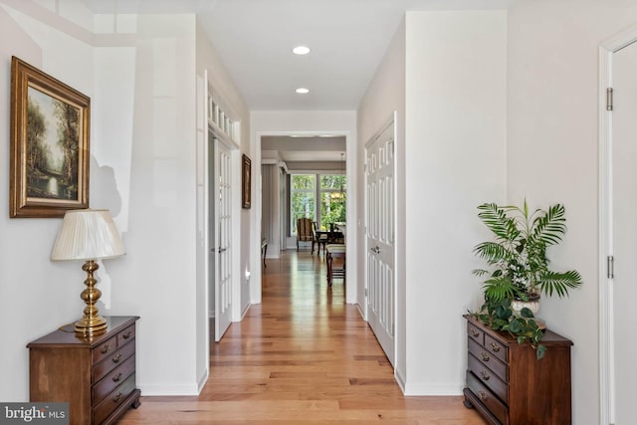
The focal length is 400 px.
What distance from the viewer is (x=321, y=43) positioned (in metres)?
3.25

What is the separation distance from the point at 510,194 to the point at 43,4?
9.98ft

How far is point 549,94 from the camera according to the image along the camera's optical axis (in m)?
2.26

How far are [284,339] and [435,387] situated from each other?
1633 mm

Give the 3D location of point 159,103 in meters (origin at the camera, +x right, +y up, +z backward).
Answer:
(-1.08, 0.74, -2.70)

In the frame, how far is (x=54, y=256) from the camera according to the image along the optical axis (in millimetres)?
2111

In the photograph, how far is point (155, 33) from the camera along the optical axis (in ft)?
8.88

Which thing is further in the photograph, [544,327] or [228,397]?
[228,397]

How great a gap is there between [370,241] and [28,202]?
314cm

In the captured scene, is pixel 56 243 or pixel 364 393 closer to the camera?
pixel 56 243

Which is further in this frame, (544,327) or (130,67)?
(130,67)

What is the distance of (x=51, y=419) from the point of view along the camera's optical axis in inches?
79.9

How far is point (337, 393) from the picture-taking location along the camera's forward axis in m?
2.75

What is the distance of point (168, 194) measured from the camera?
2695mm

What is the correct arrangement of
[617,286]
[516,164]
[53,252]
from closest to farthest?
1. [617,286]
2. [53,252]
3. [516,164]

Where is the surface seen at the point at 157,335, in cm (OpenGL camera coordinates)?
(-110, -85, -272)

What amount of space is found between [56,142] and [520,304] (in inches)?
110

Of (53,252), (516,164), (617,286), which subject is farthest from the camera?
(516,164)

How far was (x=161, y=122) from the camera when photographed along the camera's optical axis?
2693 millimetres

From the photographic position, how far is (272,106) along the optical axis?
5.06 m

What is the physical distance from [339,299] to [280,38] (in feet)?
12.0

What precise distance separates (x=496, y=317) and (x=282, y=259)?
26.4ft

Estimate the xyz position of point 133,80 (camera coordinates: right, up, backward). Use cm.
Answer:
(-126, 90, -271)
